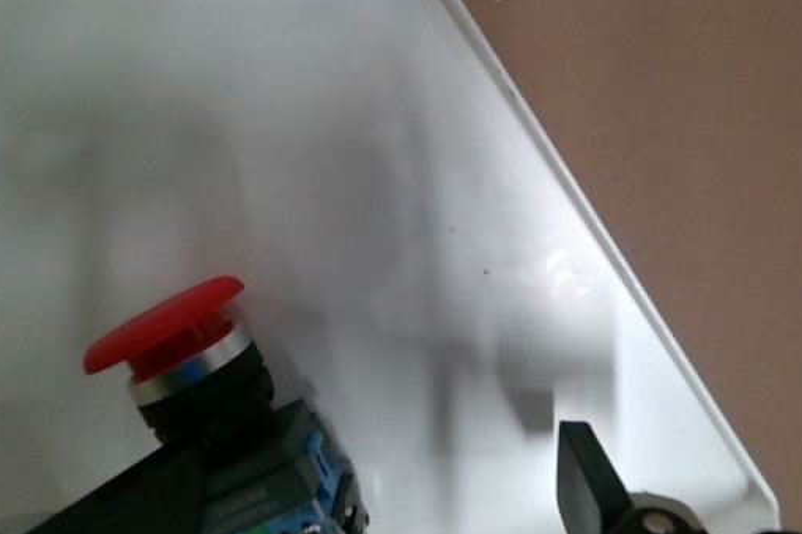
Does the end effector need a leftward or rightward shift to align with the button at 208,375? Answer: Confirmed: left.
How much should the hand move up or down, in its own frame, to line up with the button at 208,375? Round it. Answer: Around 3 cm up, I think.
